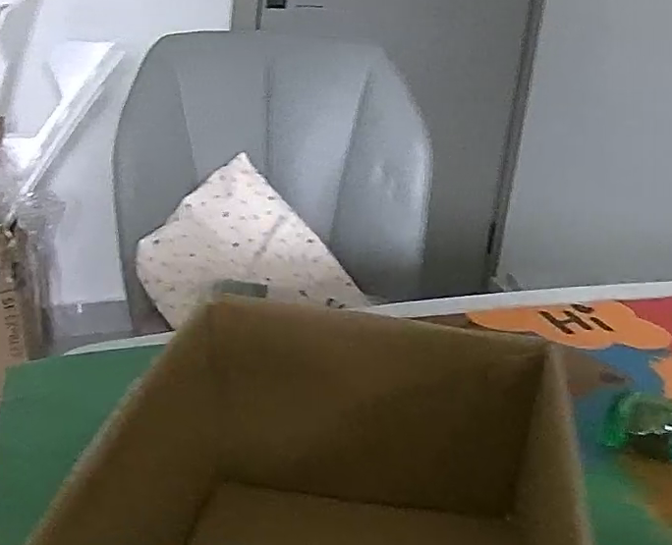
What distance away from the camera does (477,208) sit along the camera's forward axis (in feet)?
7.350

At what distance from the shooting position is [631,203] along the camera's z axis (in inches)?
65.24

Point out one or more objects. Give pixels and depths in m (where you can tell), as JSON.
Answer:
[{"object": "grey chair", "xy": [277, 179], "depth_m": 1.120}, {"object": "open cardboard box", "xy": [552, 473]}]

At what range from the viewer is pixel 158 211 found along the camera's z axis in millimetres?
1003

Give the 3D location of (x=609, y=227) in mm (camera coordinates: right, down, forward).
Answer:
(673, -124, 1736)

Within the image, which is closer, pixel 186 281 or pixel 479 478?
pixel 479 478

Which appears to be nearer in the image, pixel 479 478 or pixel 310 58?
pixel 479 478

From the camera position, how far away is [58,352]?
1.884 m

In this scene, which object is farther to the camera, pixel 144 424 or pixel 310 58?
pixel 310 58

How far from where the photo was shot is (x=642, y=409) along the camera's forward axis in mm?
394

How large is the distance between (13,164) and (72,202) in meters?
0.228

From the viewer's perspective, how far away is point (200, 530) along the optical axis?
31.3cm

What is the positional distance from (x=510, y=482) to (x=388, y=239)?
79.7 centimetres

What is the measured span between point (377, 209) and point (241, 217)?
0.209 metres

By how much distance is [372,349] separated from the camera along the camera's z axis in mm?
312

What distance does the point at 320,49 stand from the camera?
1124 millimetres

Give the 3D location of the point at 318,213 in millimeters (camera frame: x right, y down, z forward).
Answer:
(-28, -91, 1133)

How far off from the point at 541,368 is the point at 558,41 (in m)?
1.855
